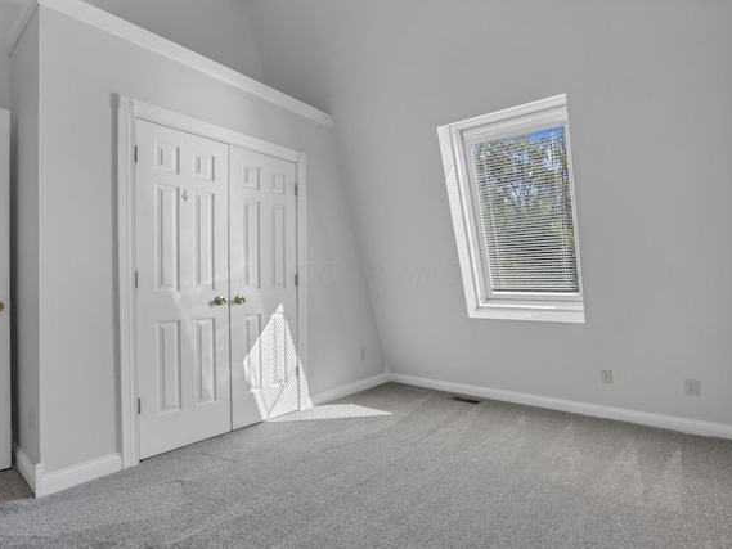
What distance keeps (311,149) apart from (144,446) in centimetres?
245

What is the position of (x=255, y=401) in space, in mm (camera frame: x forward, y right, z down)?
(3321, -799, 922)

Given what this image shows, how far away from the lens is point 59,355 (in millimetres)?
2345

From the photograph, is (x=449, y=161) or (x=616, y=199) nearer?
(x=616, y=199)

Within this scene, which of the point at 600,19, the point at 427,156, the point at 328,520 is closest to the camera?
the point at 328,520

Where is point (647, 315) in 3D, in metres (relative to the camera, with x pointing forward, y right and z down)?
(3.02, 1.89, 0.28)

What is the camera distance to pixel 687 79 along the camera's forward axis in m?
2.41

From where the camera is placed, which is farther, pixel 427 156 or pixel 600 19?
pixel 427 156

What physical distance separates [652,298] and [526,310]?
3.15 feet

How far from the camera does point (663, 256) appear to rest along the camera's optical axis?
285 cm

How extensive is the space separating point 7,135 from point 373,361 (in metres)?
3.25

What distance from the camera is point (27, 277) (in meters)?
2.46

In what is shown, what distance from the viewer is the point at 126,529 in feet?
6.42

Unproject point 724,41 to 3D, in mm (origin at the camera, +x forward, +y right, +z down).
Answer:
(2246, 1802, -1169)

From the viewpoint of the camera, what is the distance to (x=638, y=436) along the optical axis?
2.96 metres

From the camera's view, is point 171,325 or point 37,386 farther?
point 171,325

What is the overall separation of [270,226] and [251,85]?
1.01 metres

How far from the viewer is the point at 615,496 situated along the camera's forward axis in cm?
217

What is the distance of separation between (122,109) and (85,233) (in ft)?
2.37

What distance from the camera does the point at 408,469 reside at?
254cm

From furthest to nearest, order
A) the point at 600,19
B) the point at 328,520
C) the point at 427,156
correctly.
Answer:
the point at 427,156 → the point at 600,19 → the point at 328,520

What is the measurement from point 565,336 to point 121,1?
3.92 metres

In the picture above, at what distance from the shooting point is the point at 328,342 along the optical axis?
13.0 ft
